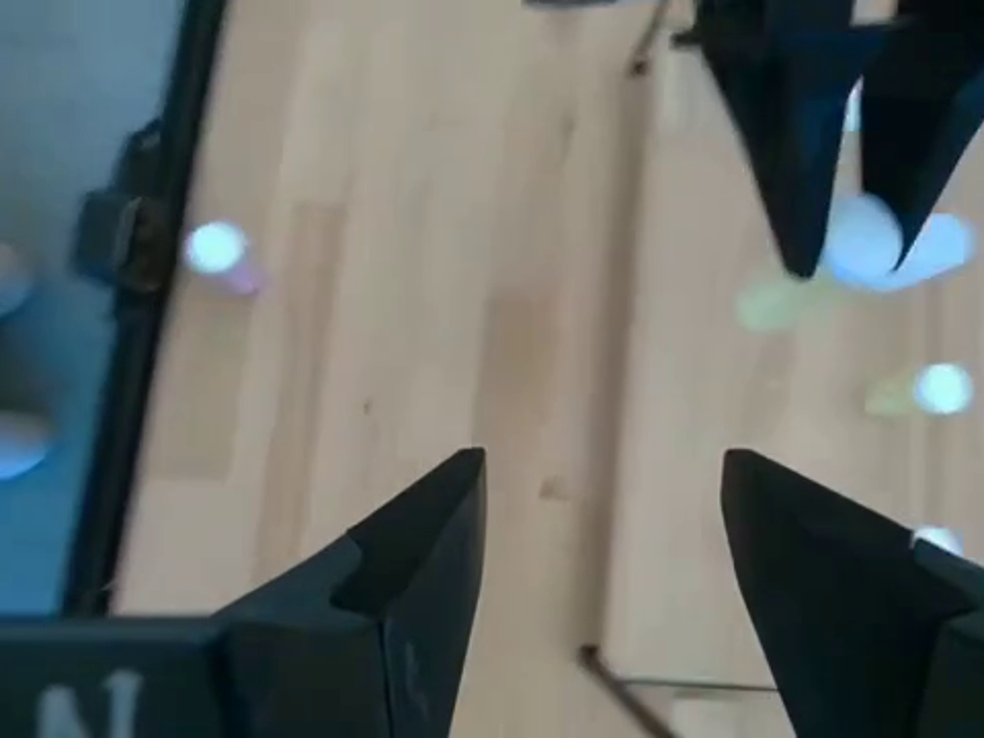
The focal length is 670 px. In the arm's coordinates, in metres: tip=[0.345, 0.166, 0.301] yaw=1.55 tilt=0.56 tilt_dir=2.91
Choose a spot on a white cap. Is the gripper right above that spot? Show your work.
White cap: pixel (216, 242)
Where the gripper would land: (490, 490)
Offset right in the image ≈ -0.152 m
Offset up in the image ≈ 0.129 m
Image right, in the arm's axes = (cos(yaw), sin(yaw)) = (cos(1.55), sin(1.55)) = (0.021, 1.000)
Image up, in the arm's axes = (-sin(yaw), cos(yaw)) = (-1.000, 0.021)
Move = offset right × image right + offset up × image up = -0.152 × (0.021, 1.000) + 0.129 × (-1.000, 0.021) = (-0.132, -0.149) m
Goal = tip + move = (0.345, 0.166) + (-0.132, -0.149) = (0.213, 0.017) m
Distance to move = √((-0.132)² + (-0.149)²) = 0.199 m
Lined up (within 0.02 m)? 0.199 ≥ 0.02, so no
